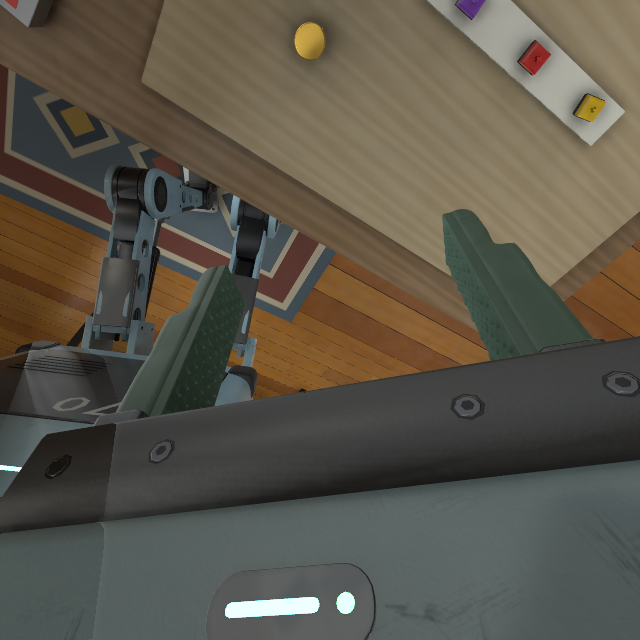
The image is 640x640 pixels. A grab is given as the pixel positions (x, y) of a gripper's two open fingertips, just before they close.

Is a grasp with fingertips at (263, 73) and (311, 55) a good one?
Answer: No

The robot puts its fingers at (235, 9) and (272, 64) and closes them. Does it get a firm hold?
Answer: No

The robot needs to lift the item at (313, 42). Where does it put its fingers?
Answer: [[289, 11], [330, 67]]

